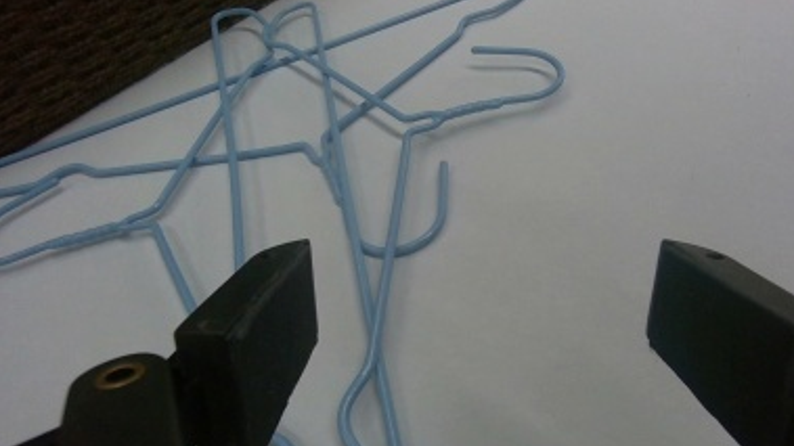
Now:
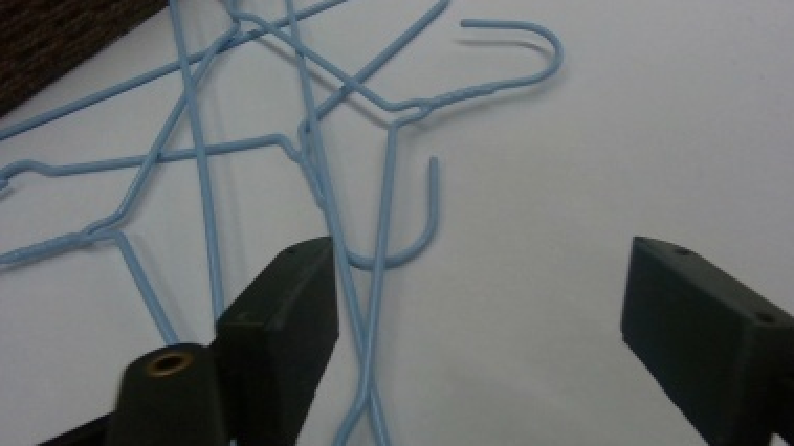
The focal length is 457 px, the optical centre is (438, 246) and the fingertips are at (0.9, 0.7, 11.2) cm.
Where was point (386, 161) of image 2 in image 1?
[400, 165]
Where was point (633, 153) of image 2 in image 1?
[630, 158]
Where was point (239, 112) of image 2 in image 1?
[269, 124]
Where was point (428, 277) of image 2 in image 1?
[436, 264]
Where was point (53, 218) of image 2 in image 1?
[96, 211]
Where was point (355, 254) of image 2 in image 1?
[368, 243]
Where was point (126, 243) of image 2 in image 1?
[160, 233]
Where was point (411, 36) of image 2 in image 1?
[427, 61]
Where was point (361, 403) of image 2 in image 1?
[367, 371]
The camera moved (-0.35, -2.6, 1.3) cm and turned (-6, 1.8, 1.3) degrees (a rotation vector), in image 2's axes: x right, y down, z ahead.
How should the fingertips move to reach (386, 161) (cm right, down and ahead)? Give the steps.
In image 1: (400, 165)
Lens distortion: small
Corrected for the turn = (400, 165) rotated by (6, -1.8, -1.3) degrees = (382, 115)
Parallax in y = 115 − 161 = -46 px
Pixels from centre = 115 − 246 = -131 px
Depth = (focal length × move down − pixels from centre × move ahead) ÷ parallax = (457 × (-2.6) − (-131) × 1.3) ÷ (-46) = (-1188.2 − (-170.3)) ÷ (-46) = -1017.9 ÷ (-46) = 22.1 cm
Right of the camera = (x − centre x) × depth ÷ focal length = (386 − 438) × 22.1 ÷ 457 = -2.5 cm
Down from the camera = (y − centre y) × depth ÷ focal length = (161 − 246) × 22.1 ÷ 457 = -4.1 cm
Offset = (right, down, depth) − fingertips = (-2.5, -4.1, 22.1) − (0.9, 0.7, 11.2) = (-3.4, -4.8, 10.9) cm
If I closed now, would that point be between the fingertips? no
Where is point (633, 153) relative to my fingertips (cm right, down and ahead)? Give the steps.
In image 1: (630, 158)
Lens distortion: small
Corrected for the turn = (630, 158) rotated by (6, -1.8, -1.3) degrees = (616, 104)
Parallax in y = 104 − 153 = -49 px
Pixels from centre = 104 − 246 = -142 px
Depth = (focal length × move down − pixels from centre × move ahead) ÷ parallax = (457 × (-2.6) − (-142) × 1.3) ÷ (-49) = (-1188.2 − (-184.6)) ÷ (-49) = -1003.6 ÷ (-49) = 20.5 cm
Right of the camera = (x − centre x) × depth ÷ focal length = (633 − 438) × 20.5 ÷ 457 = 8.7 cm
Down from the camera = (y − centre y) × depth ÷ focal length = (153 − 246) × 20.5 ÷ 457 = -4.2 cm
Offset = (right, down, depth) − fingertips = (8.7, -4.2, 20.5) − (0.9, 0.7, 11.2) = (7.8, -4.9, 9.3) cm
If I closed now, would that point be between the fingertips? no
